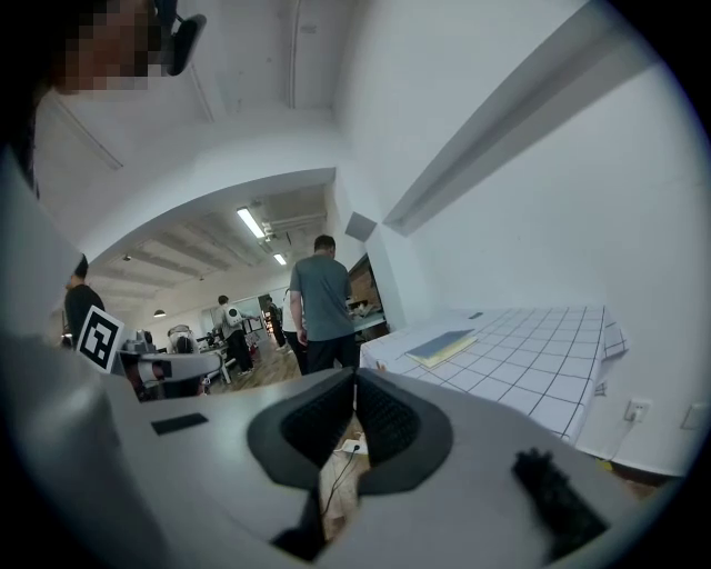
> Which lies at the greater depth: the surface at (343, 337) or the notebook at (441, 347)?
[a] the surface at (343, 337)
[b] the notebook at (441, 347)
a
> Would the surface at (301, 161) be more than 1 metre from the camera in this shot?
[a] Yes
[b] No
a
